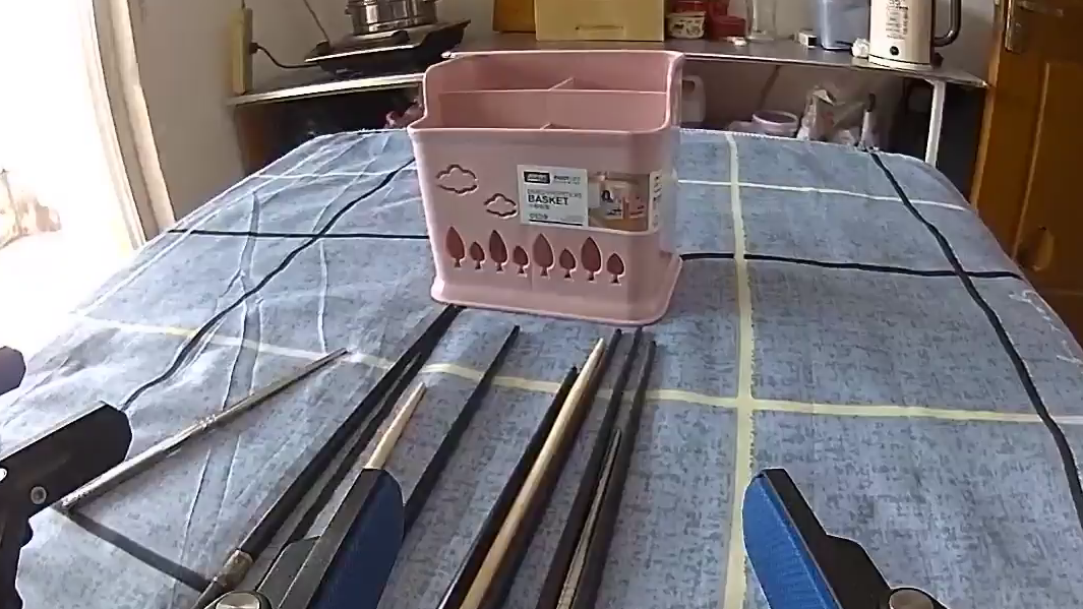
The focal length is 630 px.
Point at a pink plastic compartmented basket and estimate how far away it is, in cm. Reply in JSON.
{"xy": [541, 151], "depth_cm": 31.6}
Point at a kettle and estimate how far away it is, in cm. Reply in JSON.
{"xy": [903, 37], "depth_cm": 106.0}
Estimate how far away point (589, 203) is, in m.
0.32
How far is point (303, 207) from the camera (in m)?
0.54
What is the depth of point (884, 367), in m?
0.29
